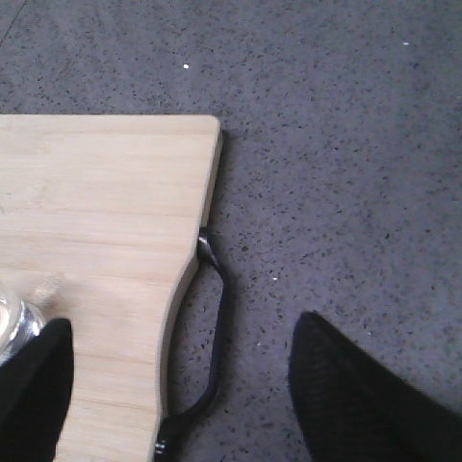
Distance from the fingertips to the black strap handle located at x=174, y=425: 9.7 cm.
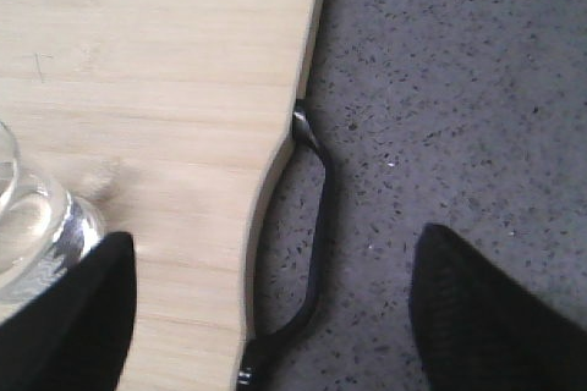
Distance from the fingertips to the black strap handle located at x=261, y=352: 9.4 cm.
